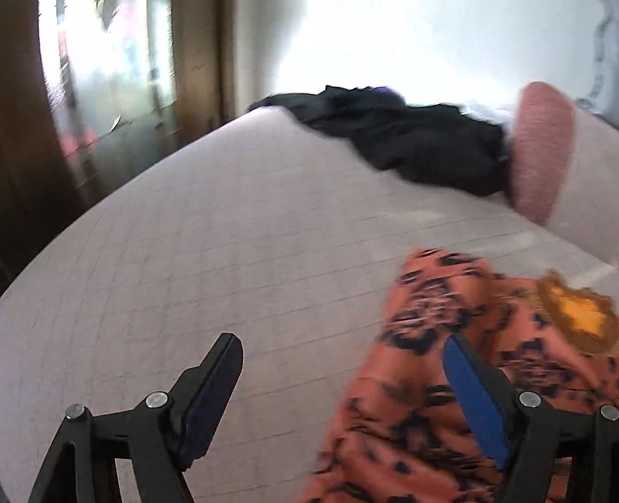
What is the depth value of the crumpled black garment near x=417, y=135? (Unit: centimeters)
41.6
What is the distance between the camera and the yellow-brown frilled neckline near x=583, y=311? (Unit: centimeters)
26.0
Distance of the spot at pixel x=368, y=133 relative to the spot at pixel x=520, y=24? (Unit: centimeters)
49.4
